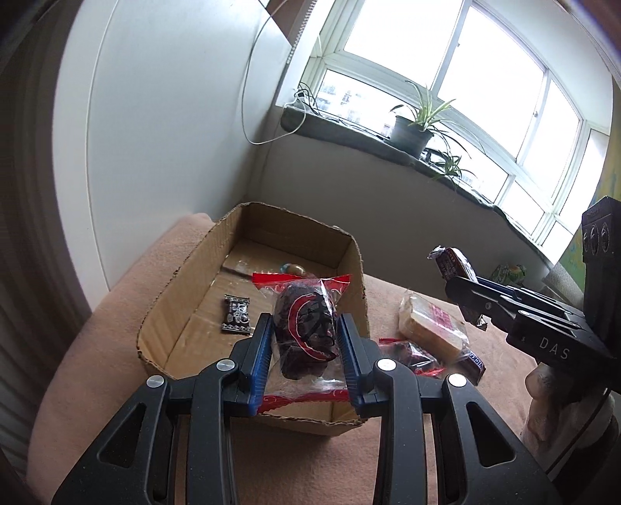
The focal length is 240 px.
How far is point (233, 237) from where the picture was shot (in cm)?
31.4

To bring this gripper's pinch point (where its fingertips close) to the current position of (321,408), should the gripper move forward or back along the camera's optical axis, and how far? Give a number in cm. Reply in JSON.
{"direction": "forward", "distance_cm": 5.5}

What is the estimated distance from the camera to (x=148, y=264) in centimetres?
25.4

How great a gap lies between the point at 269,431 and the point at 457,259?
0.20 m

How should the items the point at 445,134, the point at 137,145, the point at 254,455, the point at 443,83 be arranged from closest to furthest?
the point at 254,455 < the point at 137,145 < the point at 445,134 < the point at 443,83

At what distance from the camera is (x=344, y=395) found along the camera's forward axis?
0.09 m

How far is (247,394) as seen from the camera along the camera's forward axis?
0.227 feet

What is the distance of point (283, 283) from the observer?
0.12m

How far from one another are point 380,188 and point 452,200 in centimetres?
27.8

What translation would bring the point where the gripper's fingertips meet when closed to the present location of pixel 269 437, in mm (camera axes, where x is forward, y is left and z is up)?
(22, 29, -111)

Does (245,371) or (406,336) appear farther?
(406,336)

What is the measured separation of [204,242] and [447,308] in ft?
1.41

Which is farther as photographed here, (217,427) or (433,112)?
(433,112)

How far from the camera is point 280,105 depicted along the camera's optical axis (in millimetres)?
621

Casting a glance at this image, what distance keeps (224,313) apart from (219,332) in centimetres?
2.7

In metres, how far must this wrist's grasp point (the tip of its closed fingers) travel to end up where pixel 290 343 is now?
0.03

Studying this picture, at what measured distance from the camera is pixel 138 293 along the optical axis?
0.21 meters

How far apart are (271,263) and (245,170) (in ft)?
1.45

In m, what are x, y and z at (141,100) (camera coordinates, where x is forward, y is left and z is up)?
(0.151, 0.160, 0.153)

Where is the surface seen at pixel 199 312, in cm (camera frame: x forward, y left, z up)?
(22.7, 11.1, -5.6)

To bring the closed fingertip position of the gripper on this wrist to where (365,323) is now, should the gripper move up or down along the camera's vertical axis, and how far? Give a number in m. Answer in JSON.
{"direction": "down", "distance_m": 0.025}

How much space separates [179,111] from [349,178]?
579 millimetres

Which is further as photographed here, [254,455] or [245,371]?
[254,455]

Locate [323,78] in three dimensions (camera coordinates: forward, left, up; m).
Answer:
(1.137, -0.102, 1.082)

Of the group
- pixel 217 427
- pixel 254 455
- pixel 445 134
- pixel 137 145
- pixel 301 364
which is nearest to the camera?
pixel 217 427

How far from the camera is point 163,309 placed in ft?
0.53

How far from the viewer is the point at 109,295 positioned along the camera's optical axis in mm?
194
